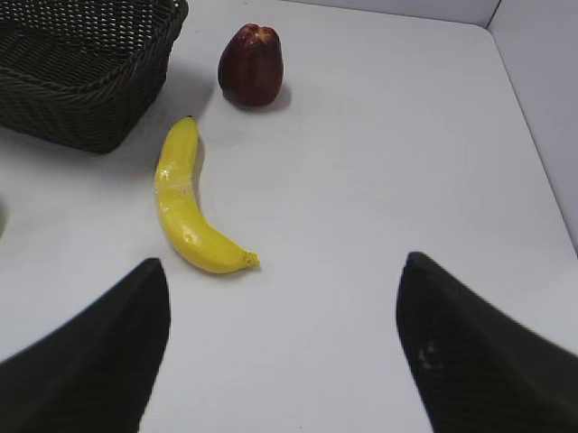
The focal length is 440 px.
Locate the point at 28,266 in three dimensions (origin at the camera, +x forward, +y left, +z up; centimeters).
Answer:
(36.9, 21.7, -5.5)

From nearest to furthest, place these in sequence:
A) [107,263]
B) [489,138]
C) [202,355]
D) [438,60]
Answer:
[202,355] → [107,263] → [489,138] → [438,60]

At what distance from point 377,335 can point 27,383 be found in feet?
1.061

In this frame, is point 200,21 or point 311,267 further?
point 200,21

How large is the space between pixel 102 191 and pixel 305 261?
0.203 m

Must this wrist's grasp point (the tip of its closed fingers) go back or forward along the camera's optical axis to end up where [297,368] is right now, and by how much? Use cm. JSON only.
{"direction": "forward", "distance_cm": 21.7}

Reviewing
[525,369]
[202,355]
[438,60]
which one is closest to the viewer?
[525,369]

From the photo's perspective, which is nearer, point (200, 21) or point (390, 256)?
point (390, 256)

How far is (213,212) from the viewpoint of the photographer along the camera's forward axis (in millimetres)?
419

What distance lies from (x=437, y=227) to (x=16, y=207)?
0.392m

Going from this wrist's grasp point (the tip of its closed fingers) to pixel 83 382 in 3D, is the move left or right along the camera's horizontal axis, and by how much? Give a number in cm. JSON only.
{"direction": "left", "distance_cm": 3.2}

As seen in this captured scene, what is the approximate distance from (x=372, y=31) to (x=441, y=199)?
1.002ft

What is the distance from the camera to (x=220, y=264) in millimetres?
363

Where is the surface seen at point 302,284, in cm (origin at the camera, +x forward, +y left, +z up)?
(38.1, -1.0, -7.3)

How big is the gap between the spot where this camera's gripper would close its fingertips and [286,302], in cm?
25.6

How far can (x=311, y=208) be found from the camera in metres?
0.432

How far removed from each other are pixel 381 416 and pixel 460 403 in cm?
26.4

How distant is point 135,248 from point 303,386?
7.21 inches

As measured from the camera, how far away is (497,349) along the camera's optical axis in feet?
0.251

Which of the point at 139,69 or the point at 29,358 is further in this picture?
the point at 139,69

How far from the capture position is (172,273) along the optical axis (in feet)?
1.235

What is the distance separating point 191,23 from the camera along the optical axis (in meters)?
0.609

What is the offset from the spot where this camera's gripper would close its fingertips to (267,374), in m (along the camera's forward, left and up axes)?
(0.212, 0.016, -0.106)

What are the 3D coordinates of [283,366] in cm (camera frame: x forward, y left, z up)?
(33.8, 0.6, -12.7)

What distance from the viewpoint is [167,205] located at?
0.384m

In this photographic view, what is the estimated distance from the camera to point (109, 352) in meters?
0.082

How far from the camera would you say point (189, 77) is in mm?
538
